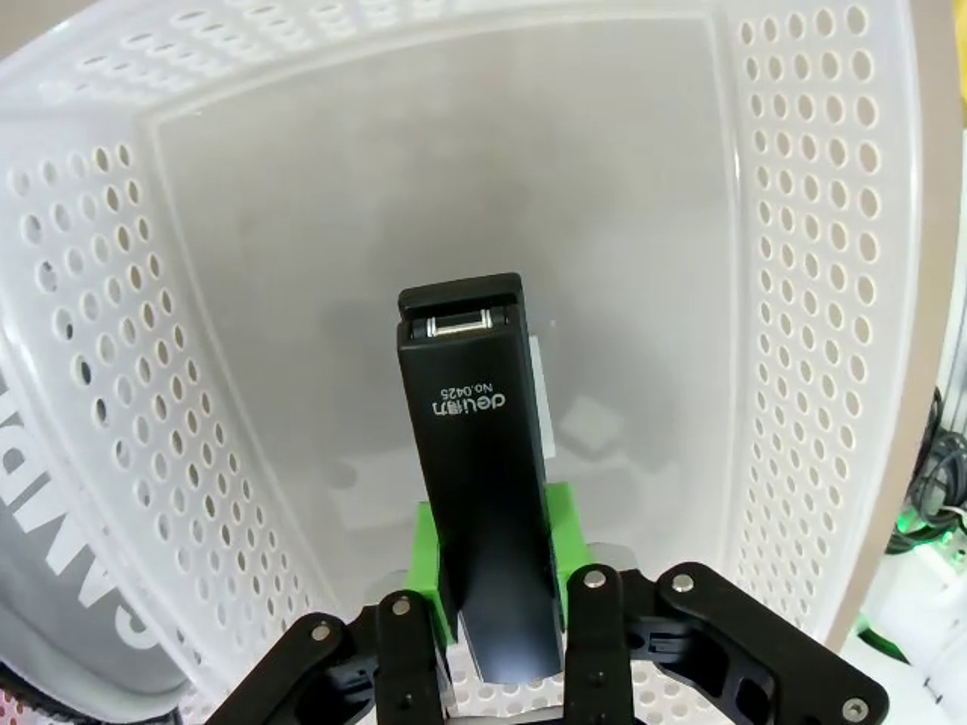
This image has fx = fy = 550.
gripper opening for the small black stapler near 478,472	27 millimetres
the small black stapler near 478,472 depth (from camera)	120 millimetres
